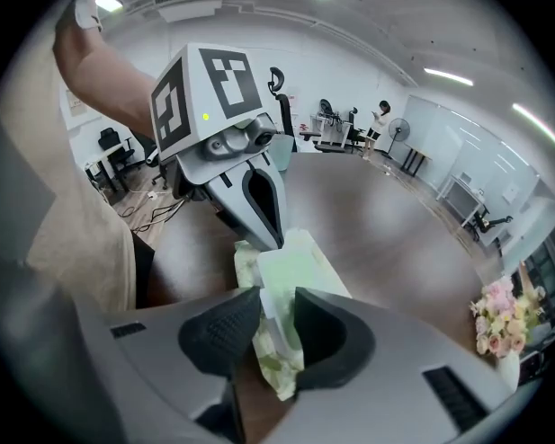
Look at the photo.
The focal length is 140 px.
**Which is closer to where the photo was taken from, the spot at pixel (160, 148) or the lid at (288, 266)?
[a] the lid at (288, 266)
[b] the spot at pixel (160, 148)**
[b]

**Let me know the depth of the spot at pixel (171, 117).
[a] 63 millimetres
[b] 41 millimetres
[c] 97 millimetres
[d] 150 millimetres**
[a]

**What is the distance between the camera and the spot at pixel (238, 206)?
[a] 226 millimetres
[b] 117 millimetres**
[b]

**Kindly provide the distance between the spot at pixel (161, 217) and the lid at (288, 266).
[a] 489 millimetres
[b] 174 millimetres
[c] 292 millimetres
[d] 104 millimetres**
[c]

